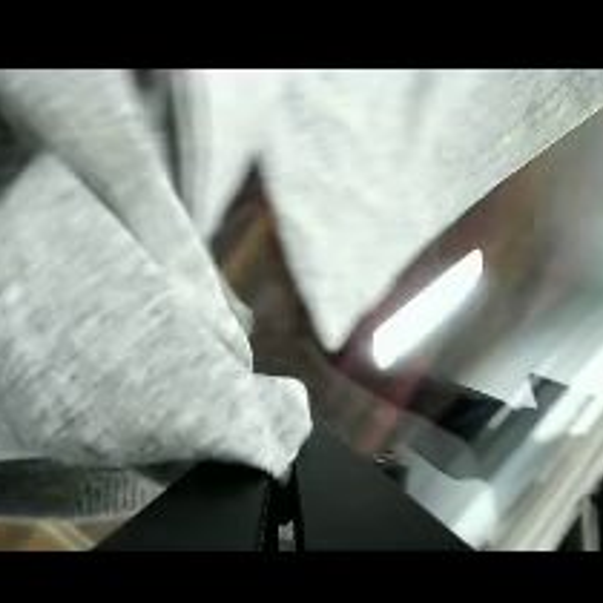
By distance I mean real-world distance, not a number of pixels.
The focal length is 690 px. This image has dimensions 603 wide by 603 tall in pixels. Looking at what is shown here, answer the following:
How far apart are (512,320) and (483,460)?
0.103 metres

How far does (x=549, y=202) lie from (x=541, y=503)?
256 mm

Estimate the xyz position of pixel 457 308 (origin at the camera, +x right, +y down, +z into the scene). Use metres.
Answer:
(0.095, 0.004, 0.424)

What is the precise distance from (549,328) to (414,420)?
0.587ft

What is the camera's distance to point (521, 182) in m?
0.436

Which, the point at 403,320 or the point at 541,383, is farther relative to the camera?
the point at 541,383

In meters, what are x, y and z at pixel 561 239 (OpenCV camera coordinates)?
(0.190, -0.045, 0.511)

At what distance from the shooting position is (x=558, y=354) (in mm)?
567

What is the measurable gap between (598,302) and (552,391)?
106mm

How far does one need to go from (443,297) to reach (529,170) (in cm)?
10.6

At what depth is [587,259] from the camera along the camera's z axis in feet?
1.838

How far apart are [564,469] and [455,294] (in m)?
0.274

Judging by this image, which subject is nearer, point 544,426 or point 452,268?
point 452,268

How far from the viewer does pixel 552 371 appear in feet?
1.836

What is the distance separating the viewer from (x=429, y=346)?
1.351 feet

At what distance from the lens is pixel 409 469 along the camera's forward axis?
43.5 centimetres

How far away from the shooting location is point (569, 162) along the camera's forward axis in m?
0.482

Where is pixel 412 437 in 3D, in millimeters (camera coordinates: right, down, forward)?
(69, 85, 429)

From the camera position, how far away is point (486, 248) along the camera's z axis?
42.9 centimetres

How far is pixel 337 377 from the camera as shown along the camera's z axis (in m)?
0.351
